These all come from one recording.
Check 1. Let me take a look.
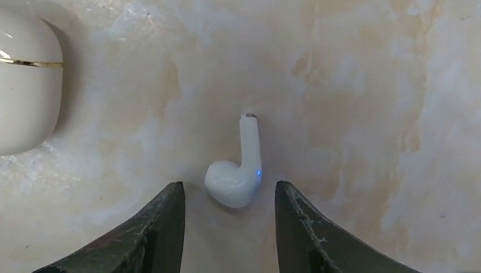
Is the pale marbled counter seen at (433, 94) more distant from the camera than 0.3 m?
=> No
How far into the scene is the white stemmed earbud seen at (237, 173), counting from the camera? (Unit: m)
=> Around 0.145 m.
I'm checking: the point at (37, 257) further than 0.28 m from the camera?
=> No
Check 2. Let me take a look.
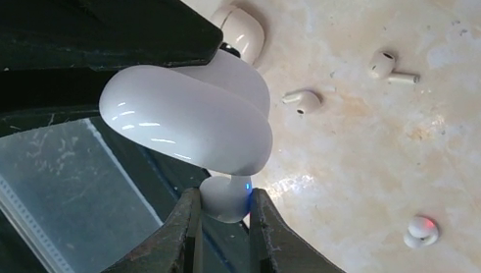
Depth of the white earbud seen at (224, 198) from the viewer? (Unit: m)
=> Looks like 0.139 m.
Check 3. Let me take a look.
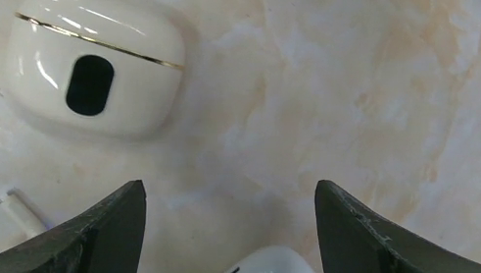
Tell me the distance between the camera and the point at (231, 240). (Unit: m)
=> Roughly 0.179 m from the viewpoint.
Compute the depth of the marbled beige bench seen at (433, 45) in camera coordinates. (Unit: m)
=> Maybe 0.182 m.
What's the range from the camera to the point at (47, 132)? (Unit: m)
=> It's 0.152 m away.
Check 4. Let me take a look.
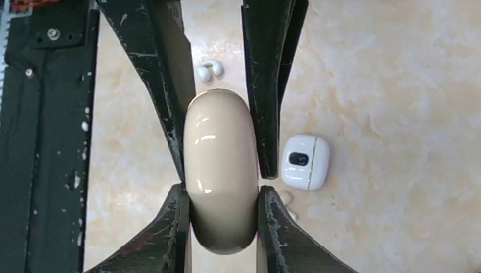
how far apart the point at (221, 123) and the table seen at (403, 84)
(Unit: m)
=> It comes to 0.354 m.
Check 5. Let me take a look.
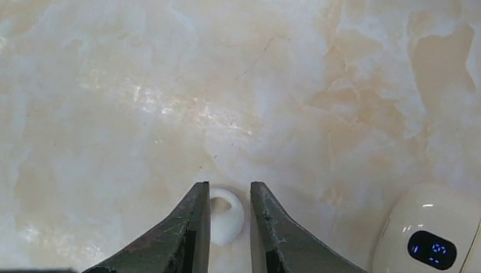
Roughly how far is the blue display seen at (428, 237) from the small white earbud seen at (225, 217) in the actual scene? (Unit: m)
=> That's roughly 0.087 m.
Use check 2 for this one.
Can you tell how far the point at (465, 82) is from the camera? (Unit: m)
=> Around 0.256 m.
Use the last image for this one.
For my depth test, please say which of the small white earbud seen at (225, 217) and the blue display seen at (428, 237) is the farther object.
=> The small white earbud.
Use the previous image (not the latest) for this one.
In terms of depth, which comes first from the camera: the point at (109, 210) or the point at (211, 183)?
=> The point at (211, 183), by the look of it.
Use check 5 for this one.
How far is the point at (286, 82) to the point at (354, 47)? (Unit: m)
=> 0.036 m
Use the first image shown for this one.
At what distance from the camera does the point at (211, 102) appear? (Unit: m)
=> Roughly 0.148 m from the viewpoint.
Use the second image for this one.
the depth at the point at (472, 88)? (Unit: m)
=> Roughly 0.255 m from the viewpoint.
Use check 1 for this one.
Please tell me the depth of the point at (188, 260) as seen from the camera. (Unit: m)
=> Estimated at 0.158 m.
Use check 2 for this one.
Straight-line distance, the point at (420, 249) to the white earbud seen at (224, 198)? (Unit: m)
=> ~0.250 m
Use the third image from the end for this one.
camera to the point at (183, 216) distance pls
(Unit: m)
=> The depth is 0.171 m.
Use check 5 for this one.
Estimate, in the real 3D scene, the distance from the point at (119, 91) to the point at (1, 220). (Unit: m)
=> Roughly 0.087 m.
